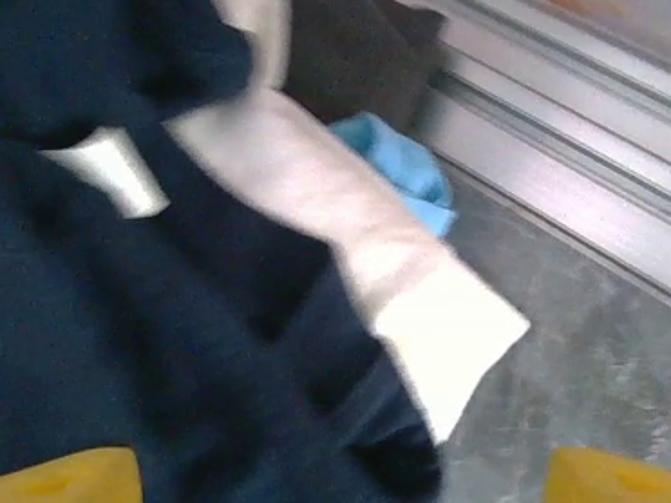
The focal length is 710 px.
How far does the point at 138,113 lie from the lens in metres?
0.17

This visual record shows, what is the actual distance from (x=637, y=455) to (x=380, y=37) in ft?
0.55

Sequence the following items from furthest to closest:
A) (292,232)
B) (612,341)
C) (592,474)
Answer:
(612,341) > (292,232) > (592,474)

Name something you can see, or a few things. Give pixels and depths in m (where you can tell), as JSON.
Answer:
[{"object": "small blue scrap", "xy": [396, 170]}, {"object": "white cloth", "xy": [378, 265], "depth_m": 0.185}]

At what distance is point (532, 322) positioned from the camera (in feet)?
0.81

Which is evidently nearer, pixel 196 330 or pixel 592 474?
pixel 592 474

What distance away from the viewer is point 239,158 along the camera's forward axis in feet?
0.62

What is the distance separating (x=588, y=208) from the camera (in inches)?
10.01

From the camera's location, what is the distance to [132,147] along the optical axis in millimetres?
182

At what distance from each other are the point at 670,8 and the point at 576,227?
86 millimetres

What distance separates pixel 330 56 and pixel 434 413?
0.13 m

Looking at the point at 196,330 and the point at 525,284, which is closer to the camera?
the point at 196,330

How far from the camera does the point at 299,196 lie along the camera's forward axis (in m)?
0.19

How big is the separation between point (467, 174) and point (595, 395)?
0.296 feet

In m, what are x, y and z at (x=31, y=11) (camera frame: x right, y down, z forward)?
(-0.073, -0.057, 0.166)

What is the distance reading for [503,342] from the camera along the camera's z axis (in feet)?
0.70

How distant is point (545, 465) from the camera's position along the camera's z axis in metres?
0.24

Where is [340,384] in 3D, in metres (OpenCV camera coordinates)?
(0.001, 0.032, 0.174)
